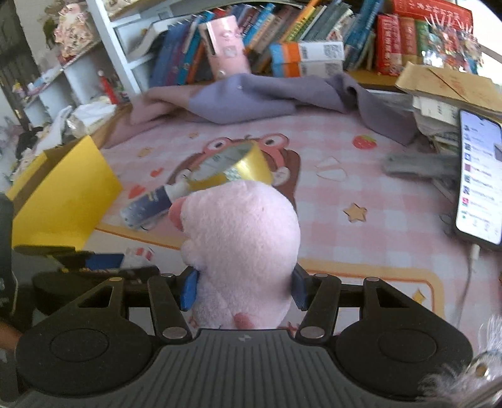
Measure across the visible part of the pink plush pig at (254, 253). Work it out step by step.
Actual size ≈ 5.7 cm
Edge pixels: (195, 268), (299, 243)
Apparent size = √((299 - 195)² + (268 - 243)²) = 107 px
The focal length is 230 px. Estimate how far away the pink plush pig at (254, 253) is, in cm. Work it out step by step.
Distance from the camera = focal length × actual size / apparent size = 230 × 5.7 / 107 = 12.3 cm
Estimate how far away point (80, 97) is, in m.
0.72
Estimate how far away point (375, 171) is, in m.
0.26
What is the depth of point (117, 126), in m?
0.50
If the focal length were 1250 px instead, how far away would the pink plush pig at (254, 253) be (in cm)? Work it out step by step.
Distance from the camera = focal length × actual size / apparent size = 1250 × 5.7 / 107 = 66.6 cm
